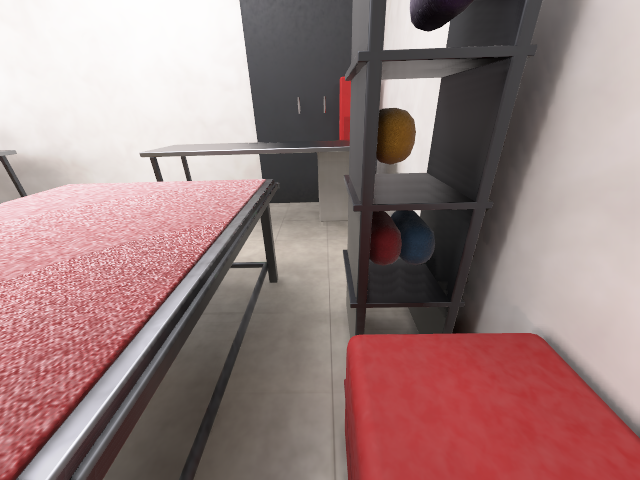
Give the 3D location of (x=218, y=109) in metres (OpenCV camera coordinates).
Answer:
(-1.434, -1.843, 3.628)

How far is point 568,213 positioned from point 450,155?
532mm

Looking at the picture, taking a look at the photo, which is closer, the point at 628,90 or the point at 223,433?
the point at 628,90

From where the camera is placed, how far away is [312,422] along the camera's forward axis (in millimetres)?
1216

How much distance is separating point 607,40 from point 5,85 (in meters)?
6.047

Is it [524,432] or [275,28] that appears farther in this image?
[275,28]

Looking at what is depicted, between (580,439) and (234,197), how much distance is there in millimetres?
1596

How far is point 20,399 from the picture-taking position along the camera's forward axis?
1.460ft

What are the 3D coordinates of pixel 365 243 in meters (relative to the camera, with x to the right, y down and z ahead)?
(0.194, 0.015, 1.094)

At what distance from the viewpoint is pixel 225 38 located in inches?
128.61

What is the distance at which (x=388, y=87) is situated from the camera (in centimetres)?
301.5

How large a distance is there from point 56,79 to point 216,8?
7.980 feet

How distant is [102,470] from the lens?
41.1 centimetres

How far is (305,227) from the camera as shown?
3.280 meters

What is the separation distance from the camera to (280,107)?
3.580 metres

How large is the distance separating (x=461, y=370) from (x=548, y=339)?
386 mm

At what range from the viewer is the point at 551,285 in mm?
876

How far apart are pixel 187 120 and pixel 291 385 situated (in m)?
3.833

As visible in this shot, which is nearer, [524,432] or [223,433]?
[524,432]

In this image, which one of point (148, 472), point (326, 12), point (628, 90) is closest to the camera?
point (628, 90)

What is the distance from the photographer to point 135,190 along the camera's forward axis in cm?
170.5

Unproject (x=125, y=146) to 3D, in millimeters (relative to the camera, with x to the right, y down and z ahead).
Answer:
(-2929, -1408, 3868)

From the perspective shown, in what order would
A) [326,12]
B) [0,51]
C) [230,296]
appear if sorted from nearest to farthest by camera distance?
[230,296], [326,12], [0,51]
